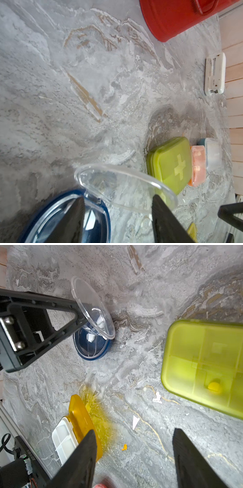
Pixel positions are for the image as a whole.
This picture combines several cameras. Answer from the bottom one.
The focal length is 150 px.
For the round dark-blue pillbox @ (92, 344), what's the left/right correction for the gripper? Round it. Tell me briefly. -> Estimate: 3 inches to the left.
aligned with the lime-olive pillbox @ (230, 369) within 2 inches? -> nope
